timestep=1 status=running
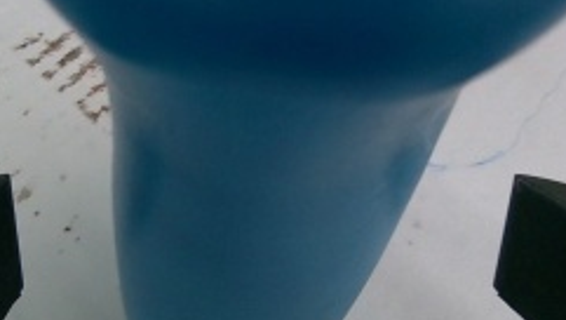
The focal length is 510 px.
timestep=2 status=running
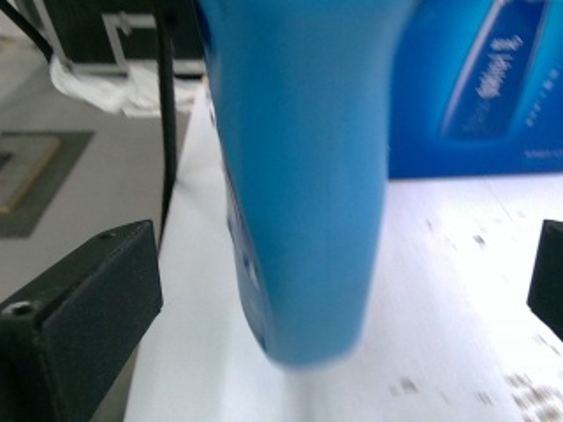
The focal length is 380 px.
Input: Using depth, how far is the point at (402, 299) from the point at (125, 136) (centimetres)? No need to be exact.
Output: roughly 171 cm
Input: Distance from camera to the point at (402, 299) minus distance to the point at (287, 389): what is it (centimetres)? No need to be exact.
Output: roughly 4 cm
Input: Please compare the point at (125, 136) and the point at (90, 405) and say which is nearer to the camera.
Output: the point at (90, 405)
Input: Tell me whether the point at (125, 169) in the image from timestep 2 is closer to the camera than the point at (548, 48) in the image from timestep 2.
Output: nope
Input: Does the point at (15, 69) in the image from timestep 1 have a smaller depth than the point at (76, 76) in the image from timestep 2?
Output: yep
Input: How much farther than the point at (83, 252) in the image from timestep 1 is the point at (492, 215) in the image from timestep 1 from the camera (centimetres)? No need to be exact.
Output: roughly 3 cm
